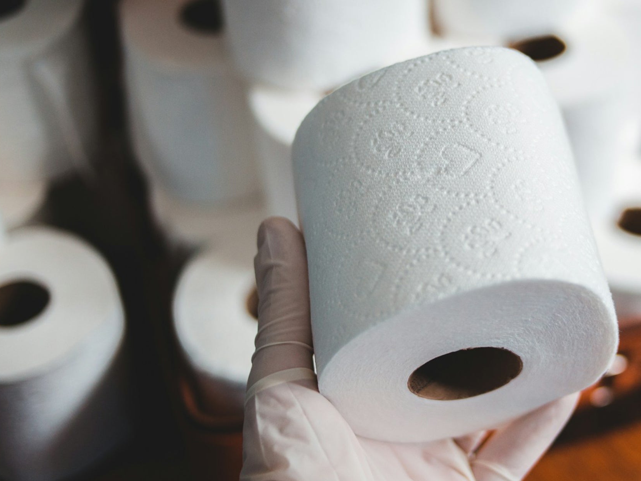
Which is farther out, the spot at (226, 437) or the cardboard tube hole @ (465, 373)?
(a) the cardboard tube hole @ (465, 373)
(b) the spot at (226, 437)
b

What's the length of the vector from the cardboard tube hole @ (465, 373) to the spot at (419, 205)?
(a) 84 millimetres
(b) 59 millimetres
a

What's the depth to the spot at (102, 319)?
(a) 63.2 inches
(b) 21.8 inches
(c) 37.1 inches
b

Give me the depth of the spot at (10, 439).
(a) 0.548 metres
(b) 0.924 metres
a

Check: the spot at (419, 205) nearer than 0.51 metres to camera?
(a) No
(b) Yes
b

